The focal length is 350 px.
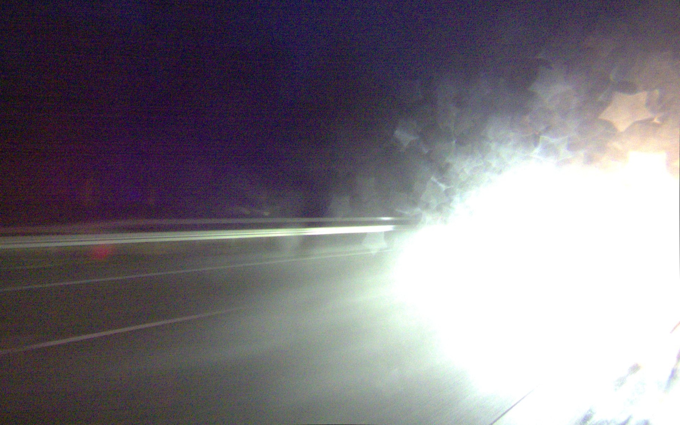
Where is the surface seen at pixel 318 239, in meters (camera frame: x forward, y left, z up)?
(16.64, 0.81, -1.42)

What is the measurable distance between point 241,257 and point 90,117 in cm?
1718

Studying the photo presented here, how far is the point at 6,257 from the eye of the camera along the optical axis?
927 cm

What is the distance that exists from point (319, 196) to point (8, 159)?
30328mm

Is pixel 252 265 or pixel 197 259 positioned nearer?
pixel 252 265

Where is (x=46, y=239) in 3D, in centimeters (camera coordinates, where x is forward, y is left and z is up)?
(953, 782, -81)

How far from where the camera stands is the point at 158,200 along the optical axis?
23421 mm

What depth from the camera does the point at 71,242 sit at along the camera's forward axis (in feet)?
32.3

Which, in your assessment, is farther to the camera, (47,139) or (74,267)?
(47,139)

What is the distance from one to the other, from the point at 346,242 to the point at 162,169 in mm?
18455

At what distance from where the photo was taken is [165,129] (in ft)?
91.0

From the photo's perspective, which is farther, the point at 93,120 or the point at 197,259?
the point at 93,120

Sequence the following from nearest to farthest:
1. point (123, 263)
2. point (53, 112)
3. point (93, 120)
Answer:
1. point (123, 263)
2. point (93, 120)
3. point (53, 112)

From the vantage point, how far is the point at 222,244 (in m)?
13.1

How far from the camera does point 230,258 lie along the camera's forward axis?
10.6m

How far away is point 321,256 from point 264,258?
1.83 m

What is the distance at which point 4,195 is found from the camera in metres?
18.4

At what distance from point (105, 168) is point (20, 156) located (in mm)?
3894

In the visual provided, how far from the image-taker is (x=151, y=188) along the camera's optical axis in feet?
91.7

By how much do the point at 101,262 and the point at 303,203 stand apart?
93.9 ft

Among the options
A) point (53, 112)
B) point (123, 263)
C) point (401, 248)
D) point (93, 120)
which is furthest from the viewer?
point (53, 112)

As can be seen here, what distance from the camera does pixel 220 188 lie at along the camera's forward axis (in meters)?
30.6

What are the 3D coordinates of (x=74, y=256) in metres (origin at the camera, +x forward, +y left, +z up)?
(10.33, 7.66, -1.37)
